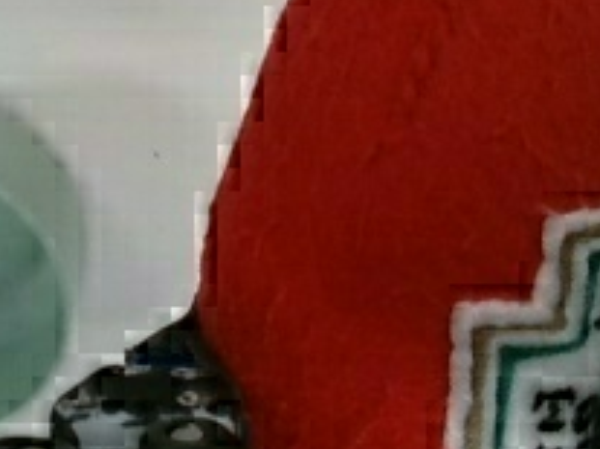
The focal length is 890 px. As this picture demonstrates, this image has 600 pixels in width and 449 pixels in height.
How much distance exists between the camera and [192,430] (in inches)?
4.31

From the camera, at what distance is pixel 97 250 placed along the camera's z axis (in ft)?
1.160

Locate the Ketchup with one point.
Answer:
[436,134]

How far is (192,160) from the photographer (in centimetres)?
35.9

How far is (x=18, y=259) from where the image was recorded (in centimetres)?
35.0

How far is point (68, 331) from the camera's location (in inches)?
13.71

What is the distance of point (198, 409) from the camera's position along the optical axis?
117mm

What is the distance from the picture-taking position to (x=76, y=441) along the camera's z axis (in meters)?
0.107

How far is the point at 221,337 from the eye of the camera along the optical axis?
0.432 ft

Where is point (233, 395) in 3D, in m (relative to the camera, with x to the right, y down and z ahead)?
(-0.009, 0.024, 0.125)

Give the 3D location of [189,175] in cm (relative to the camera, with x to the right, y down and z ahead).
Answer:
(-4.4, -2.0, 35.9)
